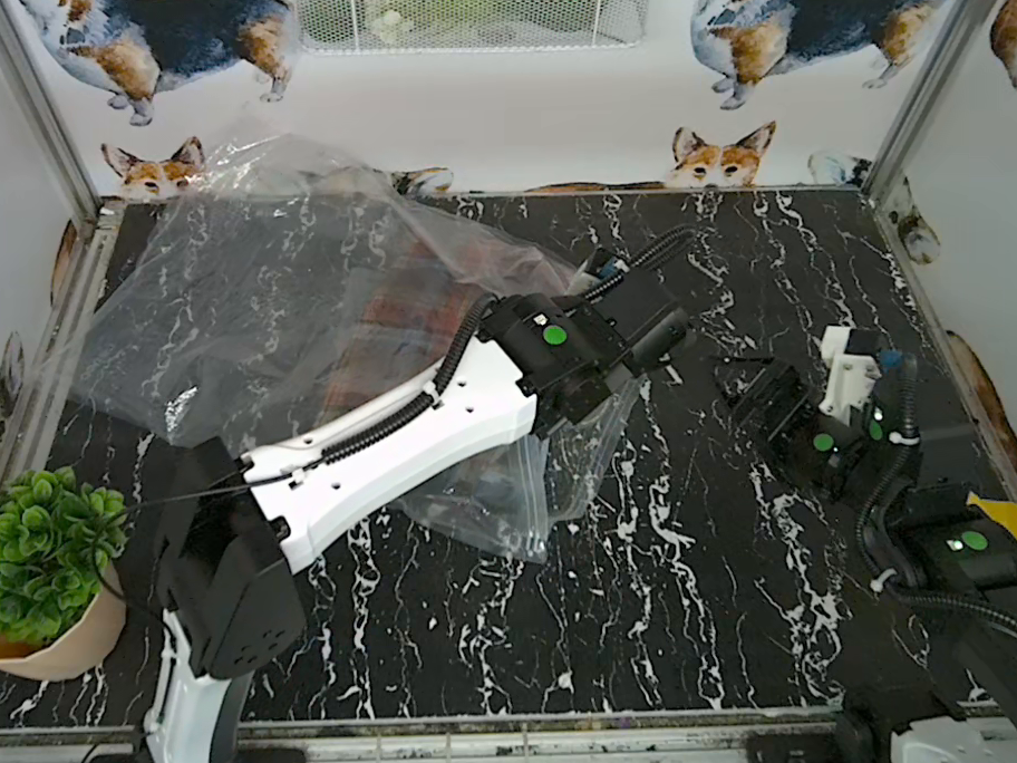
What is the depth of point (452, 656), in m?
0.834
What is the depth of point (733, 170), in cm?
126.1
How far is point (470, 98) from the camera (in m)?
1.145
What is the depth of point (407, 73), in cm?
112.0
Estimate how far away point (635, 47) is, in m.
0.941
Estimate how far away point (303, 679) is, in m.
0.821
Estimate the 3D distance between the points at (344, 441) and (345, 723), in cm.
46.3
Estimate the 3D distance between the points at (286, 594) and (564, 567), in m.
0.490
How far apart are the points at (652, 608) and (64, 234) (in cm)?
94.5
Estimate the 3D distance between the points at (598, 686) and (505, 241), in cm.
51.1
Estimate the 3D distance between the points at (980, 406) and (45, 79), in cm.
128.6
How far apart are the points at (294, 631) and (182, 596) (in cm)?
7.1
